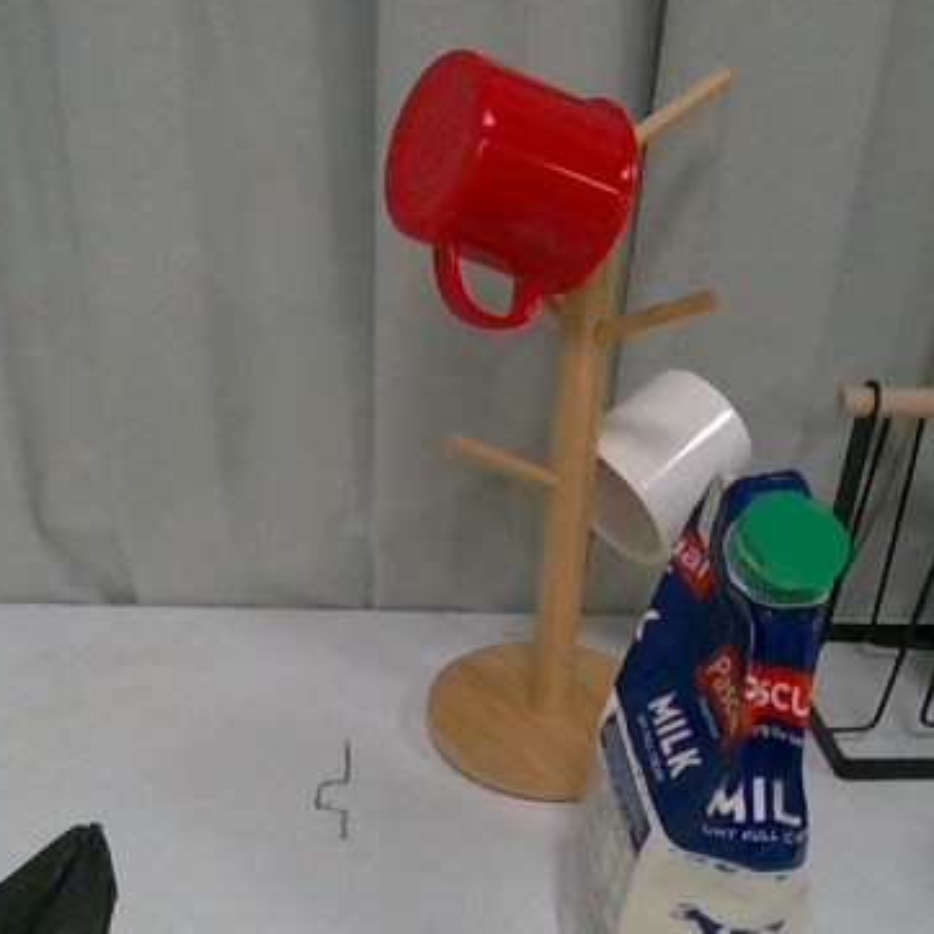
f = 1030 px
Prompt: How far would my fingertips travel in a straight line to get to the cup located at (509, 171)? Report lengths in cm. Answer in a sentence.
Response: Measured from the fingertips, the cup located at (509, 171) is 30.4 centimetres away.

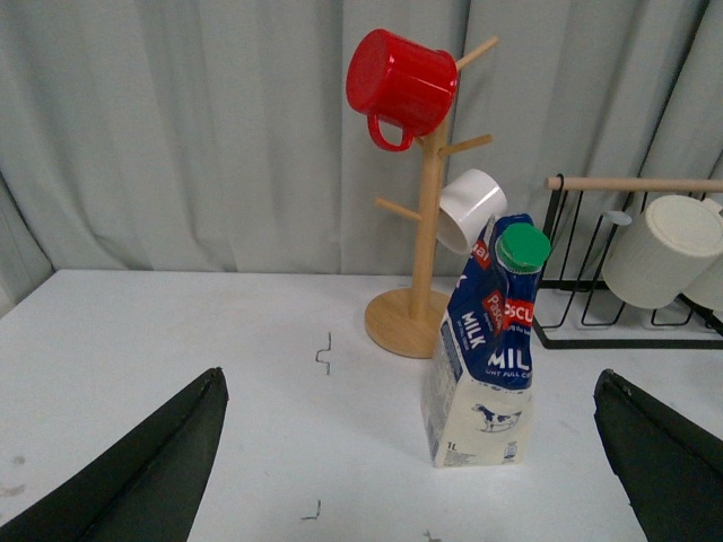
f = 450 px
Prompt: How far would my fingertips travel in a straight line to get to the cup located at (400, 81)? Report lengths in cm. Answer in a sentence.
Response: Measured from the fingertips, the cup located at (400, 81) is 30.3 centimetres away.

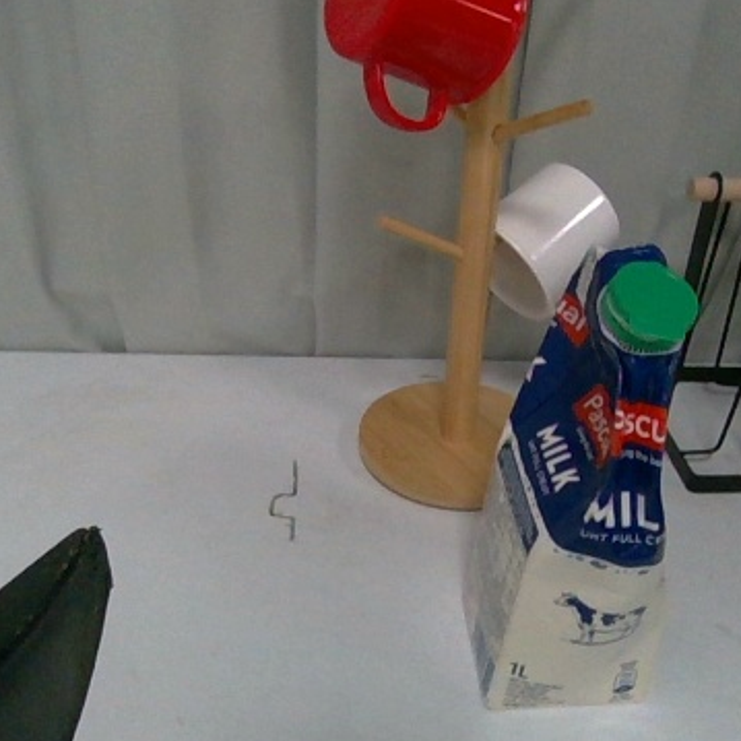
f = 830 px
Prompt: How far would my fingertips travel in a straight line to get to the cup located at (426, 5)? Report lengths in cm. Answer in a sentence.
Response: Measured from the fingertips, the cup located at (426, 5) is 30.3 centimetres away.

